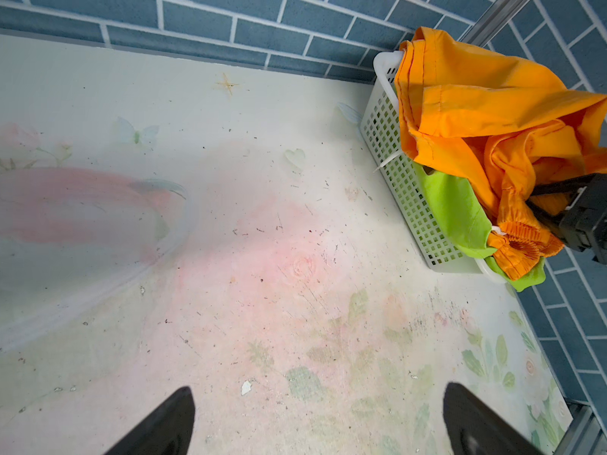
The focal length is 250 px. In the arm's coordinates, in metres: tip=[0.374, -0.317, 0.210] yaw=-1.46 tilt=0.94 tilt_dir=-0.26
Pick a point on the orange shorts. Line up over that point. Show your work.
Orange shorts: pixel (476, 118)
Where the gripper would land: (227, 371)
Offset right in the picture ≈ 0.213 m
Offset up in the picture ≈ 0.247 m
Picture right, in the arm's axes = (cos(yaw), sin(yaw)) = (cos(-1.46), sin(-1.46)) = (0.111, -0.994)
Picture up, in the arm's axes = (-sin(yaw), cos(yaw)) = (0.994, 0.111)
Move = offset right × picture right + offset up × picture up = 0.213 × (0.111, -0.994) + 0.247 × (0.994, 0.111) = (0.269, -0.184) m
New position = tip + move = (0.374, -0.317) + (0.269, -0.184) = (0.643, -0.501) m
Length of the move = √(0.269² + (-0.184)²) = 0.326 m
Already lined up (within 0.02 m)? 0.326 ≥ 0.02, so no
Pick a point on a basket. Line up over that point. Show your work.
Basket: pixel (381, 133)
Where the gripper would land: (227, 371)
Offset right in the picture ≈ 0.190 m
Offset up in the picture ≈ 0.325 m
Picture right, in the arm's axes = (cos(yaw), sin(yaw)) = (cos(-1.46), sin(-1.46)) = (0.111, -0.994)
Picture up, in the arm's axes = (-sin(yaw), cos(yaw)) = (0.994, 0.111)
Move = offset right × picture right + offset up × picture up = 0.190 × (0.111, -0.994) + 0.325 × (0.994, 0.111) = (0.344, -0.153) m
New position = tip + move = (0.374, -0.317) + (0.344, -0.153) = (0.718, -0.470) m
Length of the move = √(0.344² + (-0.153)²) = 0.376 m
Already lined up (within 0.02 m)? 0.376 ≥ 0.02, so no
